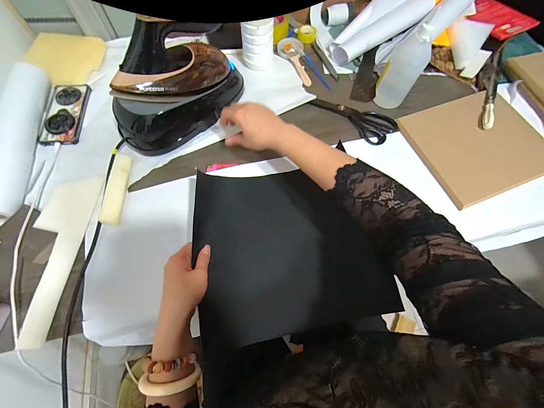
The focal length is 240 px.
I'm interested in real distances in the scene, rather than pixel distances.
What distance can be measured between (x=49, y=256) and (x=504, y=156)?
945mm

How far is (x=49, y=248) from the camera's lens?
401mm

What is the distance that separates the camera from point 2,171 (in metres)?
0.45

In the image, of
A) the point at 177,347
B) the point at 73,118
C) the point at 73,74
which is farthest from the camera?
the point at 73,74

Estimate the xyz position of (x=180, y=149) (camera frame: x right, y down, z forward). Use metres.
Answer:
(-0.205, -0.122, 0.530)

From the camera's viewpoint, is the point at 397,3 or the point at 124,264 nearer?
the point at 124,264

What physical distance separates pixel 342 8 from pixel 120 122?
2.196 feet

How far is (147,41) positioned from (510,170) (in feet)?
2.64

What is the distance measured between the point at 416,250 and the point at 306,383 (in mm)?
194

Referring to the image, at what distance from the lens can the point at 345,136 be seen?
559 mm

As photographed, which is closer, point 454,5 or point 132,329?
point 132,329

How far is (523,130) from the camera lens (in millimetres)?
536

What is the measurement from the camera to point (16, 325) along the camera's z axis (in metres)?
0.37

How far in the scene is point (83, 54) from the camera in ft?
1.99

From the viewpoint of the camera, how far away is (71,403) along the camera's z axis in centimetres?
55.0

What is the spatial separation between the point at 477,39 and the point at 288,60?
51.6cm

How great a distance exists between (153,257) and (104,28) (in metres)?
0.61

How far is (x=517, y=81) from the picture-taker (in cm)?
60.9

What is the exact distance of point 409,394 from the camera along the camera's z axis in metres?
0.20

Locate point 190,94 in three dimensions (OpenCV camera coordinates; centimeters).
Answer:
(-16.7, -22.2, 48.6)

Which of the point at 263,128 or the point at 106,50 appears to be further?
the point at 106,50

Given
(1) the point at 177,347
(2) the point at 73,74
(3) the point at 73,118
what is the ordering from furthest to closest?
(2) the point at 73,74, (3) the point at 73,118, (1) the point at 177,347

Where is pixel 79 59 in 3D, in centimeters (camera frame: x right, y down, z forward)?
(-48.5, -36.6, 60.2)
